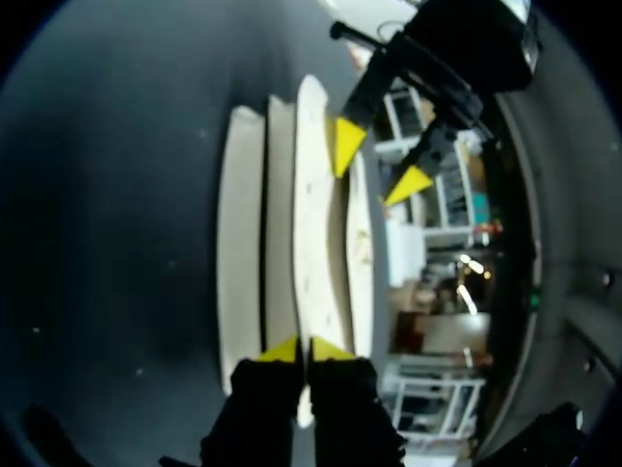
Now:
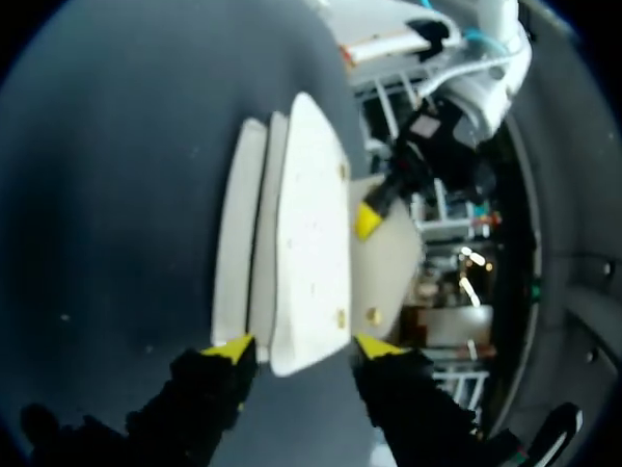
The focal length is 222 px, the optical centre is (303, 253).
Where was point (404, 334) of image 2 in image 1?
[400, 340]
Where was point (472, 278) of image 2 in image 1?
[470, 286]
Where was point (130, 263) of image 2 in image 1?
[116, 262]
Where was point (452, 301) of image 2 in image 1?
[449, 308]
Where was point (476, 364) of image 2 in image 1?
[472, 372]
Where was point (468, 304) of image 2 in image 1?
[466, 311]
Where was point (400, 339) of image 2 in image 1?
[395, 345]
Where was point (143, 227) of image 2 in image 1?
[135, 216]
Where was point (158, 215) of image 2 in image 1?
[154, 203]
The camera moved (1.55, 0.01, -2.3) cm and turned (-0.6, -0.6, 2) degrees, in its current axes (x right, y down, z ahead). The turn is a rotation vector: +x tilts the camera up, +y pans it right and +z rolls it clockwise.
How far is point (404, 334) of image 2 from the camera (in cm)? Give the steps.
In image 1: (400, 340)
Lens distortion: too large to triangulate
Depth by eye ≈ 382.4 cm
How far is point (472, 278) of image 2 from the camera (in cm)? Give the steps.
In image 1: (470, 286)
Lens distortion: too large to triangulate
Depth by eye ≈ 299.0 cm
